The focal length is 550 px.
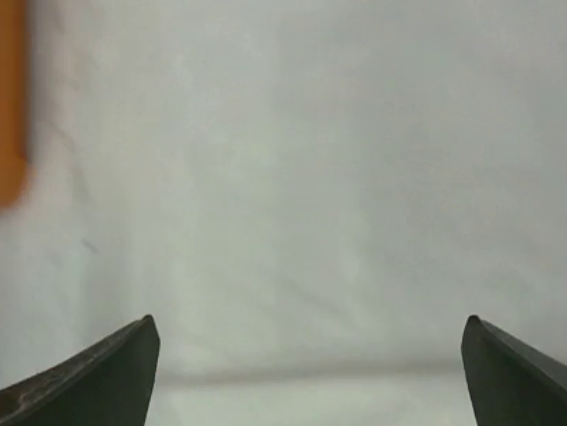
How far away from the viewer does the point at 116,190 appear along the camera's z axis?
1.924ft

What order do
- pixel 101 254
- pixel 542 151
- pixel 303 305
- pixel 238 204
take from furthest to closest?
pixel 101 254 → pixel 238 204 → pixel 303 305 → pixel 542 151

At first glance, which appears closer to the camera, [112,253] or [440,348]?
[440,348]

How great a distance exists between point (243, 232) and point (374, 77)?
165mm

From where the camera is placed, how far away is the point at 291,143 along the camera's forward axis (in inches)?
17.71

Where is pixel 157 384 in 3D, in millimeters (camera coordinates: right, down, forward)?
(-119, 162, 510)

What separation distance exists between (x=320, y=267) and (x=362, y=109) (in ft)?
0.40

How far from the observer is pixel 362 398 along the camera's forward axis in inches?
14.84

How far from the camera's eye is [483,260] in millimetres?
339

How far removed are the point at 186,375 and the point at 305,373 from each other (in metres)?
0.13

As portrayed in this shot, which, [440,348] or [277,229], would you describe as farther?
[277,229]

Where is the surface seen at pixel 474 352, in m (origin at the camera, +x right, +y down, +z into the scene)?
(0.049, 0.036, 0.136)

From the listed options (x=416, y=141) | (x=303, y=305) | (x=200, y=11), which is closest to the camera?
(x=416, y=141)

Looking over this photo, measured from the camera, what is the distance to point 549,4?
13.30 inches

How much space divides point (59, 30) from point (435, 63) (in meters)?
0.50

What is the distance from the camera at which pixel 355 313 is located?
39.0 cm

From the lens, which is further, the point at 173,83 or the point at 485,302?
the point at 173,83

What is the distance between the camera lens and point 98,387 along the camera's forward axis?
0.360 feet

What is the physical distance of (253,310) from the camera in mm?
449

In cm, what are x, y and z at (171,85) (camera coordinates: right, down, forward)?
(-11.0, -12.4, 55.3)

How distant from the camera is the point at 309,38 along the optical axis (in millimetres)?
454

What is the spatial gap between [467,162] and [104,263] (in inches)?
15.53

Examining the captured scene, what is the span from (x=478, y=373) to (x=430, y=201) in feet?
0.81
